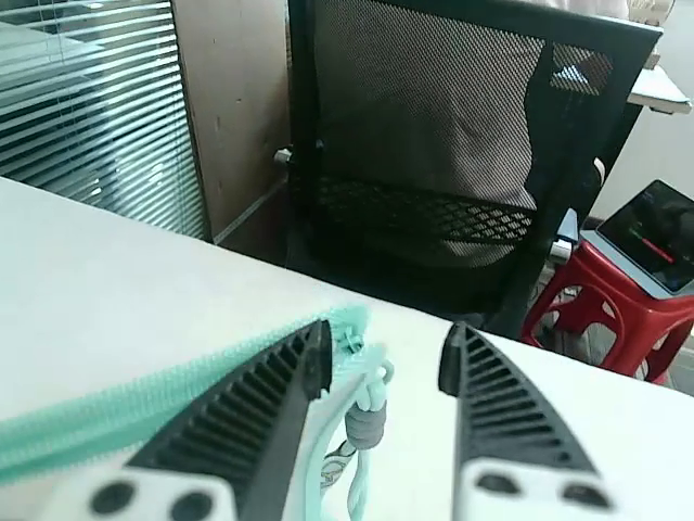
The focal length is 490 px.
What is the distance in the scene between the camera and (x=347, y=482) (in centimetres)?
30.8

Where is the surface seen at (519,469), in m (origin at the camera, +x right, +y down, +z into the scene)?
(0.026, 0.033, 0.079)

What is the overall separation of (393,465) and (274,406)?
0.806 ft

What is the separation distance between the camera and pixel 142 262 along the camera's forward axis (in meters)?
0.427

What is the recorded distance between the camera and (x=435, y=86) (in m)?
0.649

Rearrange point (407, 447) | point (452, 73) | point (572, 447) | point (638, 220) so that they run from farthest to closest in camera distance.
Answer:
1. point (638, 220)
2. point (452, 73)
3. point (407, 447)
4. point (572, 447)

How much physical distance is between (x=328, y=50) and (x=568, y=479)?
67.6cm

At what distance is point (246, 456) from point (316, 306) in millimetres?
333

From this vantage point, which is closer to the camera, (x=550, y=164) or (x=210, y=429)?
(x=210, y=429)

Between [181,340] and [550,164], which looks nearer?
[181,340]

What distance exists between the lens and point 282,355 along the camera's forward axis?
4.68 inches

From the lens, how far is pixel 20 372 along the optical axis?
0.328 m

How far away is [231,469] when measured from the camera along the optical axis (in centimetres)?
8.4

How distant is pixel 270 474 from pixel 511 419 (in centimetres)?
4.6

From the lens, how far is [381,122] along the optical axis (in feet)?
2.300

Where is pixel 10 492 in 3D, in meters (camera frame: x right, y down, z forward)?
(-0.195, 0.130, 0.271)

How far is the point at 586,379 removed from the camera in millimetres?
406

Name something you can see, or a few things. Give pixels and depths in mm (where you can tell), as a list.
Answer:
- red stool (619,292): 1061 mm
- black mesh chair (433,141)
